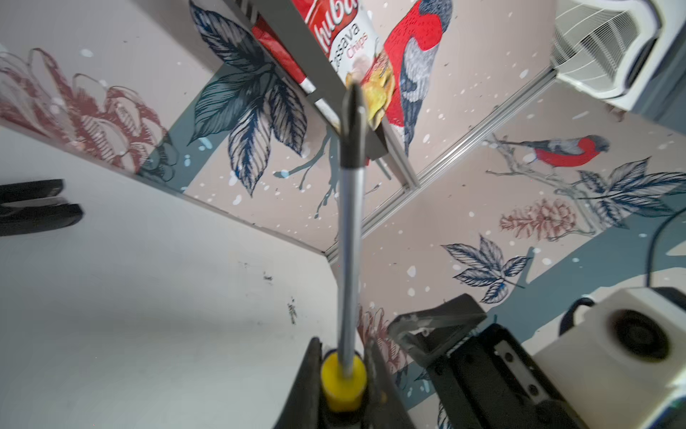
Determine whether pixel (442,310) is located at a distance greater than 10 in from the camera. nope
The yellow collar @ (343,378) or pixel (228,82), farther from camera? Probably pixel (228,82).
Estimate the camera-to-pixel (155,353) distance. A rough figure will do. Estimated at 12 in.
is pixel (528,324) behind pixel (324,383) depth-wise yep
